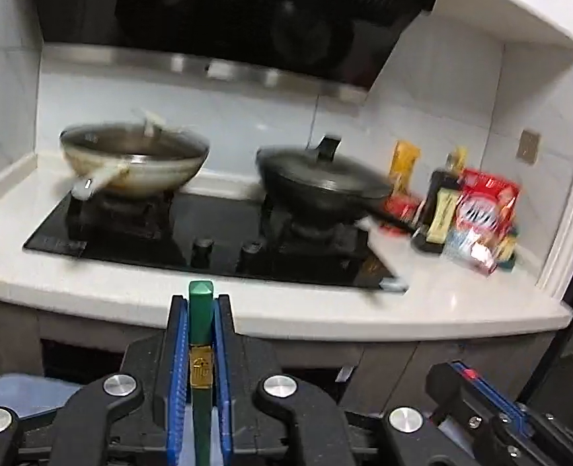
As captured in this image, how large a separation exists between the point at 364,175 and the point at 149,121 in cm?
46.6

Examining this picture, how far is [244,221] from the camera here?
972 mm

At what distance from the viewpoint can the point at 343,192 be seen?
2.572 ft

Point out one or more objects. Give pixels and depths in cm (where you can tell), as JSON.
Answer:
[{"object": "black hob", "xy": [219, 241]}, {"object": "dark pan", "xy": [318, 182], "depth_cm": 79.5}, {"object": "wok", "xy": [133, 162], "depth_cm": 68.8}, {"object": "green chopstick", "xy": [201, 459]}]

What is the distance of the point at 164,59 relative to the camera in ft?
3.043

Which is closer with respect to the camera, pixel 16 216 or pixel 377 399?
pixel 16 216

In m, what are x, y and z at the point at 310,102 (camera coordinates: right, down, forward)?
(0.076, -0.367, 1.113)

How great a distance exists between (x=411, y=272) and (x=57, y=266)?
75.5cm

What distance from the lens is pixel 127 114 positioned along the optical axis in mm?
1014

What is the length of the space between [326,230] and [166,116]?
20.85 inches

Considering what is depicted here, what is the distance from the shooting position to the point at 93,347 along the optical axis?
0.622 metres

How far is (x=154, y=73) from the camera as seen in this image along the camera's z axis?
3.231 feet

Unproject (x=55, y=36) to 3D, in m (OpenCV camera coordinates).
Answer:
(-0.561, -0.496, 0.811)

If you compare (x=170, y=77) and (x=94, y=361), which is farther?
(x=170, y=77)

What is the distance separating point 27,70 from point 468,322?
119.5 cm

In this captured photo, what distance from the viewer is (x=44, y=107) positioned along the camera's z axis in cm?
95.0

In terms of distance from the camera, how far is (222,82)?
103.8cm

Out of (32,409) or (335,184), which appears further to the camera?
(335,184)
